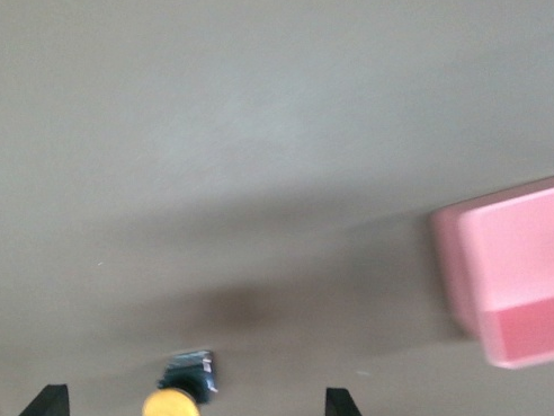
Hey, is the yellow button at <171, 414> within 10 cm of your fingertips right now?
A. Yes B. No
B. No
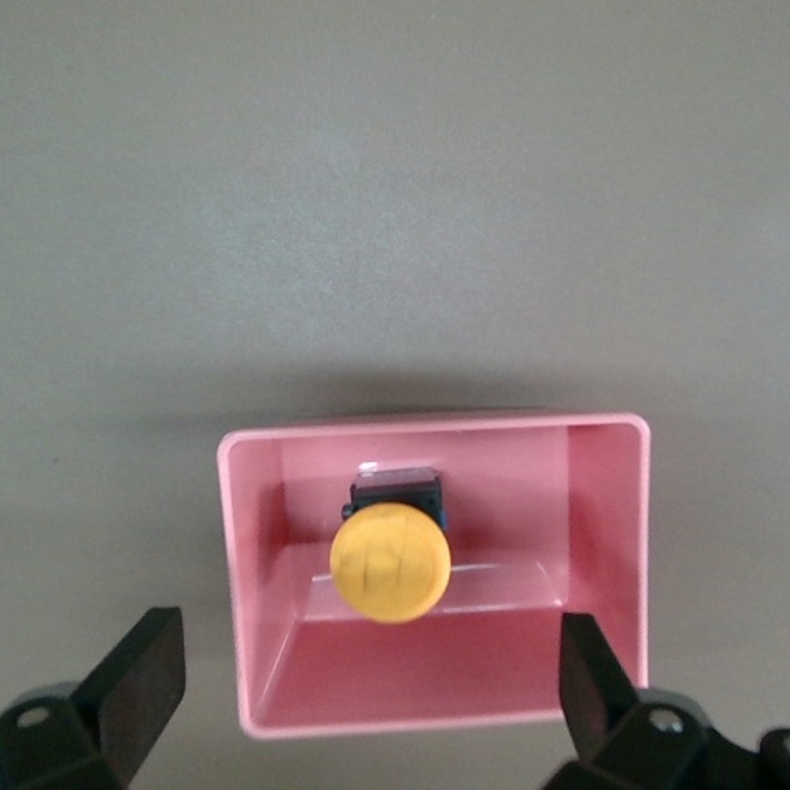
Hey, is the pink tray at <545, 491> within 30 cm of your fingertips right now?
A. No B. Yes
B. Yes
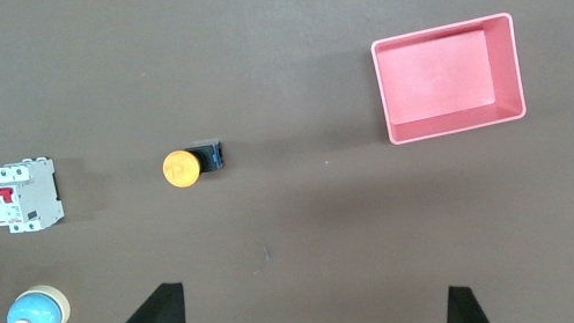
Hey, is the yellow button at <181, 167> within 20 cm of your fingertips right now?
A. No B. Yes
A. No
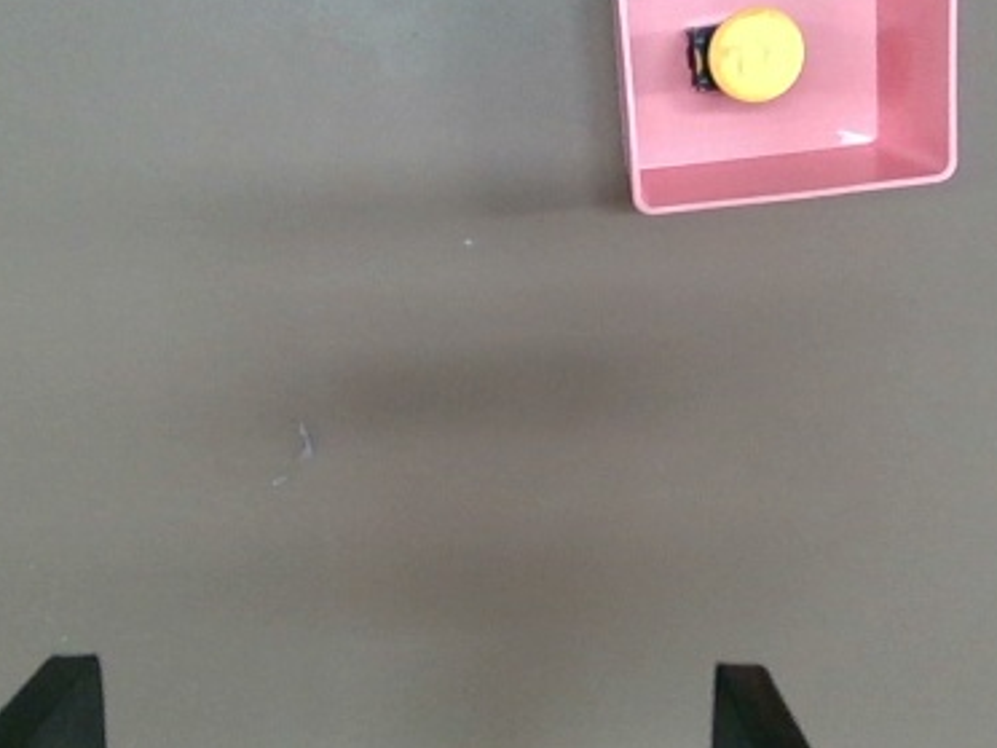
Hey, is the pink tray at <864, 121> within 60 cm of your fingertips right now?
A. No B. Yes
B. Yes
